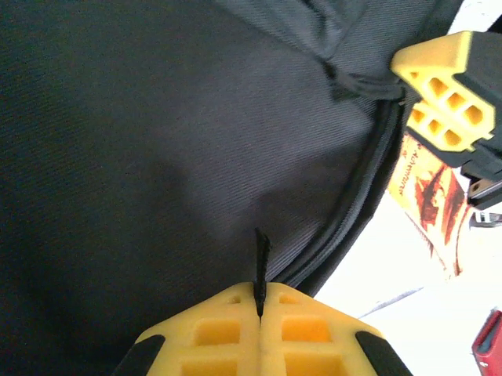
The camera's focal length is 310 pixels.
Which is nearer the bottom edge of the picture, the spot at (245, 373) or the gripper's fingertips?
The spot at (245, 373) is closer to the bottom edge than the gripper's fingertips.

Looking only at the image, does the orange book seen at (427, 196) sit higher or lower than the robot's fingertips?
The orange book seen at (427, 196) is higher in the image.

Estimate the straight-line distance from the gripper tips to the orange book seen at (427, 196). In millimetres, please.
Estimated at 248 millimeters.

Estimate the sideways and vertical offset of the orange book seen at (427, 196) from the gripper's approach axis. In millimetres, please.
It's 159 millimeters to the right and 58 millimeters down.

